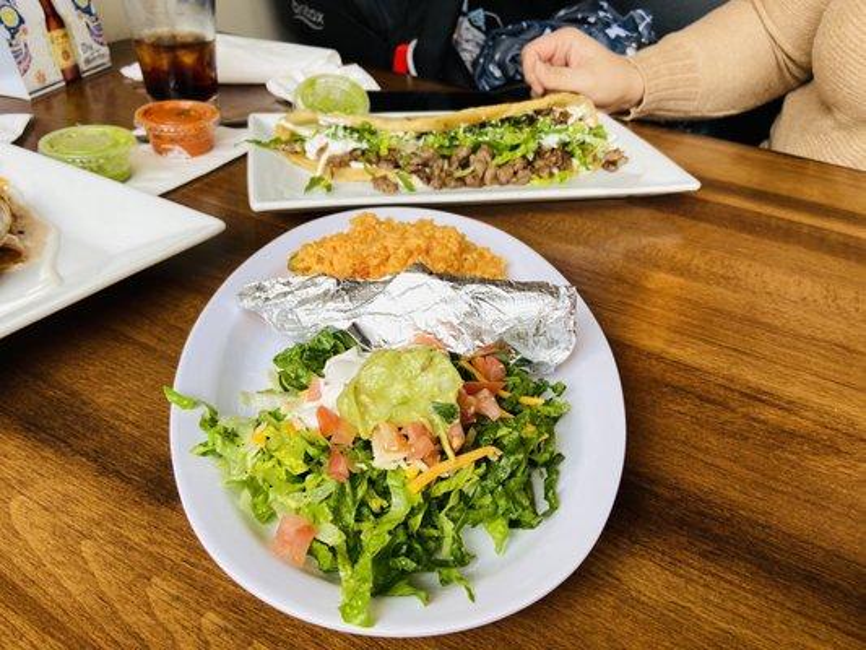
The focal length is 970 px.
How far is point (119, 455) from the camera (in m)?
0.463
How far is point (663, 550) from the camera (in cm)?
43.4
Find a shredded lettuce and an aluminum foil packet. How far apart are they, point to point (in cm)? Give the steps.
Shredded lettuce: at (382, 499), depth ≈ 43.0 cm
Aluminum foil packet: at (424, 311), depth ≈ 50.0 cm
Difference in the image plane ≈ 8.7 cm
Depth difference = 50.0 - 43.0 = 7.0 cm
Total distance = √(difference in the image plane² + depth difference²) = √(8.7² + 7.0²) = 11.2 cm
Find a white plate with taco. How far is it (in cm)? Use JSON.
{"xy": [454, 158], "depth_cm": 71.2}
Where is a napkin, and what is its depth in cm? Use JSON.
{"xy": [260, 60], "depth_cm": 83.4}
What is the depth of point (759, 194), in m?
0.691
